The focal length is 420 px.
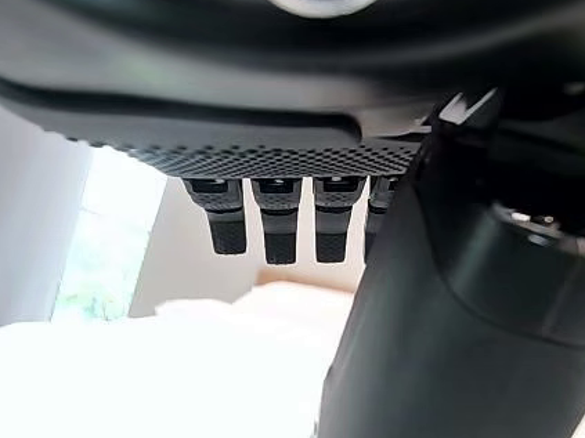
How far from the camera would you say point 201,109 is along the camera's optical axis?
0.238ft

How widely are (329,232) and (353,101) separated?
109 millimetres

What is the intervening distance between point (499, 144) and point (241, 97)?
1.63 inches

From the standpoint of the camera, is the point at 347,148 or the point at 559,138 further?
the point at 347,148

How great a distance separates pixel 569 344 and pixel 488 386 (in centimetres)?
1.4

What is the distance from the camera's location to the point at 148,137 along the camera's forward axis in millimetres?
83

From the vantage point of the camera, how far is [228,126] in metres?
0.076

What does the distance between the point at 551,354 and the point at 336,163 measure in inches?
2.20

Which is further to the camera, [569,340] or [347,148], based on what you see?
[347,148]

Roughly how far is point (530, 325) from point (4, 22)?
9.3cm

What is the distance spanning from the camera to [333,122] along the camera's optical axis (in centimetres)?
7.3

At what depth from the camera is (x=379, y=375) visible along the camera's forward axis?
7.6cm

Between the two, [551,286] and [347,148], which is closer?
[551,286]

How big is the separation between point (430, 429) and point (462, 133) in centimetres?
5.2

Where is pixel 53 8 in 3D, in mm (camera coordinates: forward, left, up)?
(63, 34, 30)

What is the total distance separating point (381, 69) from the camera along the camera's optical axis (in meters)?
0.065

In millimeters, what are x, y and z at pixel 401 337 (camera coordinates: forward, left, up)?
(73, -20, -21)

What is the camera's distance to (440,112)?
0.237ft

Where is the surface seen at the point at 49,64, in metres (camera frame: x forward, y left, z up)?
(0.069, 0.038, 0.024)

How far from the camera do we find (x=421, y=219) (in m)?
0.071

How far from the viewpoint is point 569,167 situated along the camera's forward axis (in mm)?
67
